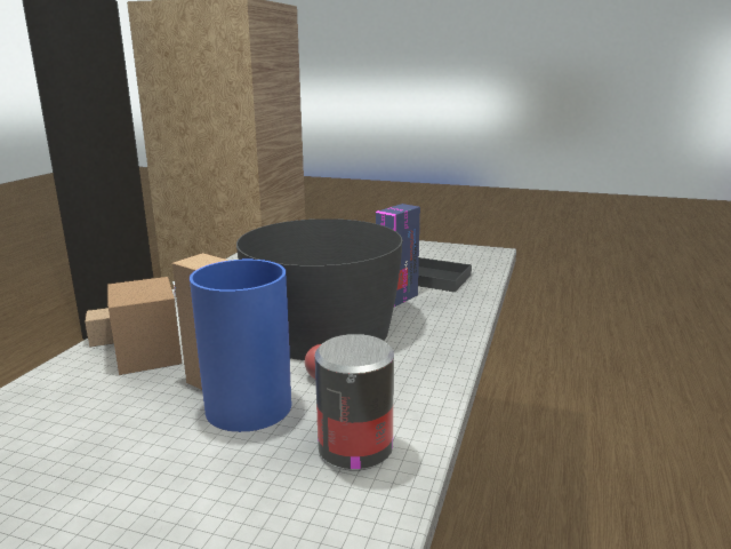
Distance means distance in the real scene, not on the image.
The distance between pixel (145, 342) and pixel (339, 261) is 31.9 cm.
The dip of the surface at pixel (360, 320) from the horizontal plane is 81 deg.
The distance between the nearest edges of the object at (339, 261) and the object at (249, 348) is 5.4 cm.
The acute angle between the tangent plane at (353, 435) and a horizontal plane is 90 deg.
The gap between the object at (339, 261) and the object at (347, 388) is 13.7 cm.
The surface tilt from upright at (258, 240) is 3 deg.
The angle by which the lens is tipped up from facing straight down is 70 deg.
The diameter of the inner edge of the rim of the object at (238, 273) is 9.1 cm.
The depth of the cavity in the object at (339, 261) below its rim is 13.3 cm.
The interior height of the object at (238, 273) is 15.1 cm.
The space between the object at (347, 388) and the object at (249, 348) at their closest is 5.8 cm.
